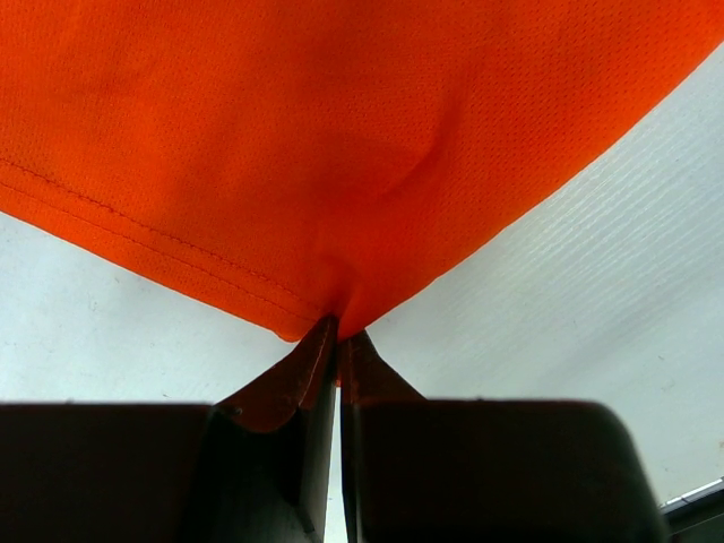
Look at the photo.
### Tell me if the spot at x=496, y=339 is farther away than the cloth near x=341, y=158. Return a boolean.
true

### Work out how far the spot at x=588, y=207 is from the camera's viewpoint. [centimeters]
13.2

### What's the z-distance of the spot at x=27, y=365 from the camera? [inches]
6.7

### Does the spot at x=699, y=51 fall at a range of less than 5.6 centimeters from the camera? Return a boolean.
false

